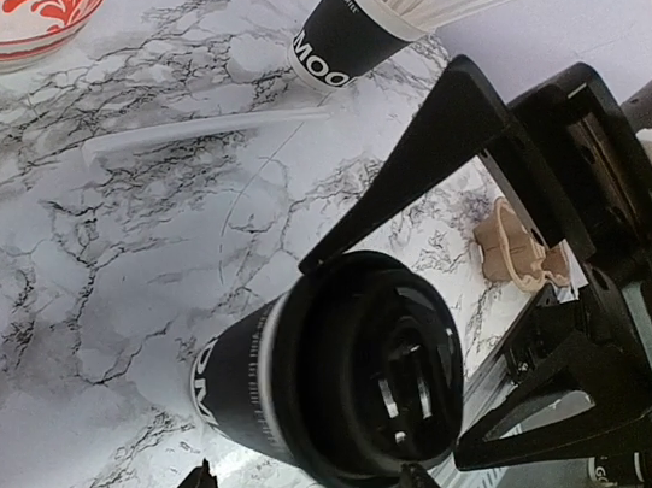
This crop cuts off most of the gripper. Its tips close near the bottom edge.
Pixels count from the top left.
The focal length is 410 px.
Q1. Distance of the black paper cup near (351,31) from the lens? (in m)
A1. 0.267 m

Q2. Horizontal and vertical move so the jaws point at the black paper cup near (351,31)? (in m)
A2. 0.033 m to the right, then 0.141 m up

